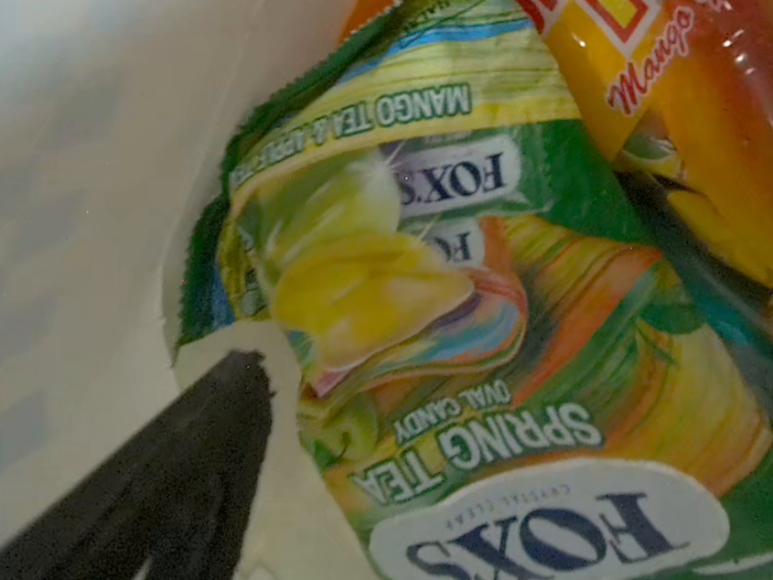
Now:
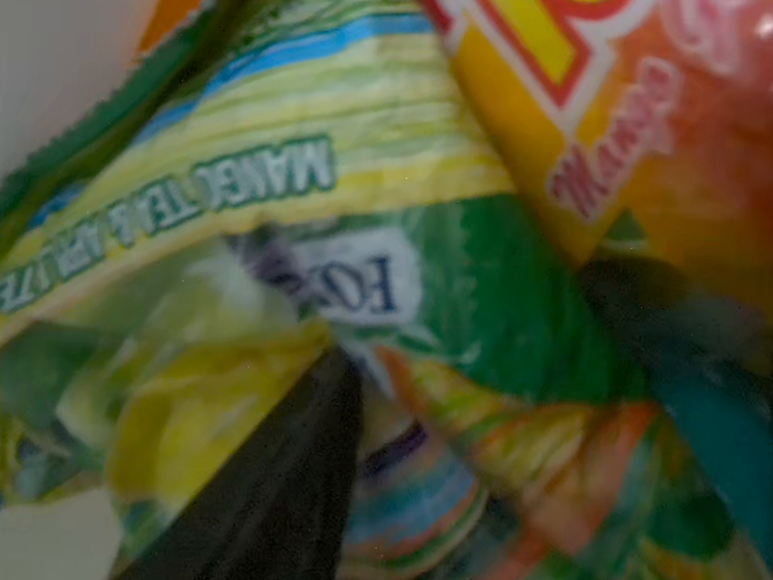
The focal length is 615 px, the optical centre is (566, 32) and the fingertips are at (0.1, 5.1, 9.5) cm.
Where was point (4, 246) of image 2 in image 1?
[245, 150]
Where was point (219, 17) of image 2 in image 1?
[399, 11]
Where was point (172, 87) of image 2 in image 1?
[359, 53]
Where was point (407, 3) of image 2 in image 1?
[513, 13]
